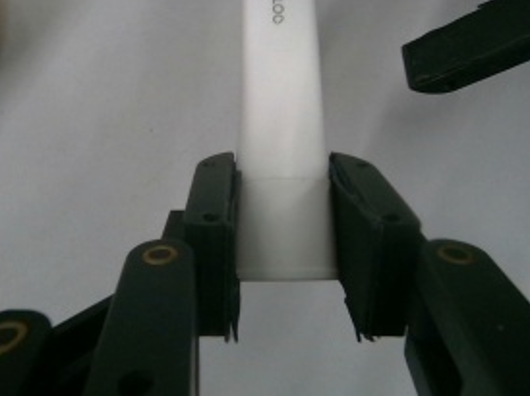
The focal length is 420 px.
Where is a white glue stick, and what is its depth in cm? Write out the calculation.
Pixel: (283, 107)
Endpoints: (242, 111), (321, 107)
Size in pixels = sqrt((321 - 242)^2 + (111 - 107)^2) = 79 px
Real size ≈ 1.7 cm
Distance = focal length * real size / size in pixels = 420 * 1.7 / 79 = 9.0 cm
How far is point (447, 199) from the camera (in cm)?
18.0
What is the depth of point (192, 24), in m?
0.18
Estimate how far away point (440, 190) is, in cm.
18.0
